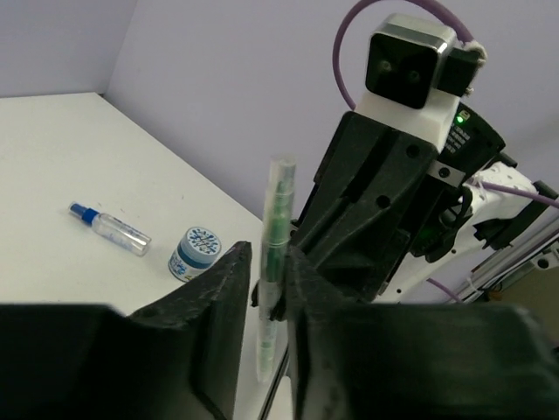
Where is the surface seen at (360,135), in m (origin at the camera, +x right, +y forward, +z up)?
(0.047, 0.199, 0.045)

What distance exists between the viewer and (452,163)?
0.256 m

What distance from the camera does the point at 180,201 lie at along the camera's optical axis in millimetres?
714

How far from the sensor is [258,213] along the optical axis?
0.879 m

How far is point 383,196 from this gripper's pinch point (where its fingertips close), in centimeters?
7.4

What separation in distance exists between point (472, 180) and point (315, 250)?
301 mm

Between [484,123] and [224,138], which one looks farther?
[224,138]

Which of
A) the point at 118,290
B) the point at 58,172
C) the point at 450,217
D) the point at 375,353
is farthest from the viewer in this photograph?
the point at 58,172

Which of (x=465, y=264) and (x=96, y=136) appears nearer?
(x=96, y=136)

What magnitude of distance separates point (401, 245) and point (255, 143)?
651mm

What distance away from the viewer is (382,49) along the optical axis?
193mm

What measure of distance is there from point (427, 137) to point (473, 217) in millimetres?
234

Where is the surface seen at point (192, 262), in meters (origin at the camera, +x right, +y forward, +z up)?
(-0.137, 0.538, -0.077)

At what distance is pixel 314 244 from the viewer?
6.85 inches

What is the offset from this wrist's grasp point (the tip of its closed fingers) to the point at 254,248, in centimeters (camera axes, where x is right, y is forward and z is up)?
(-4.8, 59.4, -5.9)

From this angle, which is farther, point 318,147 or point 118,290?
point 318,147

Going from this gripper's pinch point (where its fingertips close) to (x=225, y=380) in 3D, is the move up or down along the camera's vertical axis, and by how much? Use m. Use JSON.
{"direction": "down", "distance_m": 0.025}

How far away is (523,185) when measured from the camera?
433mm

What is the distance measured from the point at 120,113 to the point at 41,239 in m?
0.466

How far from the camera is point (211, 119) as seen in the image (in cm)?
82.4

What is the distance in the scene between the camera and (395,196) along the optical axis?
0.181m

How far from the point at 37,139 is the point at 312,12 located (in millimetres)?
572

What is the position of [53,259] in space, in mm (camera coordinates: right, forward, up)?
(-307, 462, -63)

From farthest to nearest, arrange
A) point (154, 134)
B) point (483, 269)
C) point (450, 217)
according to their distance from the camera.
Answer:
point (154, 134), point (483, 269), point (450, 217)

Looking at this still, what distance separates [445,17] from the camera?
204 millimetres

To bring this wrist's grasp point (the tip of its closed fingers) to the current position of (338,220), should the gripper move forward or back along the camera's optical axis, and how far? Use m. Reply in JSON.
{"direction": "forward", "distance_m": 0.030}

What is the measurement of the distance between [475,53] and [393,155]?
0.236 ft
